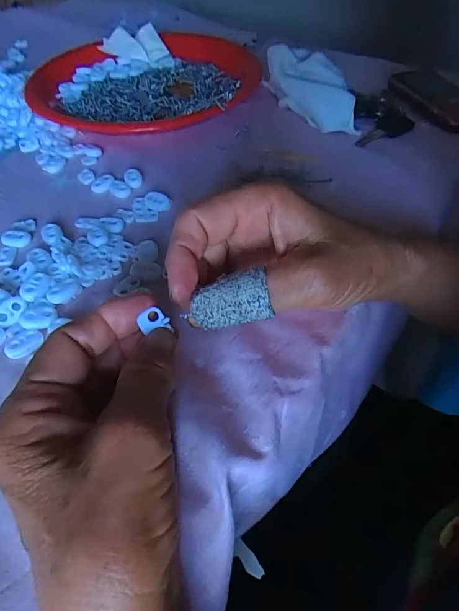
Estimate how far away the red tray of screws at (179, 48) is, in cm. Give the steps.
Edge pixels: (26, 103), (262, 67)
Physical size ≈ 27.5 cm
Apparent size = √((262 - 26)² + (103 - 67)²) = 239 px
Focal length ≈ 410 px
Distance = focal length · physical size / apparent size = 410 · 27.5 / 239 = 47.2 cm
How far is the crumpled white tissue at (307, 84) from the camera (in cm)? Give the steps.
Edge pixels: (267, 48), (358, 134)
Physical size ≈ 12.7 cm
Apparent size = √((358 - 267)² + (134 - 48)²) = 125 px
Distance = focal length · physical size / apparent size = 410 · 12.7 / 125 = 41.7 cm
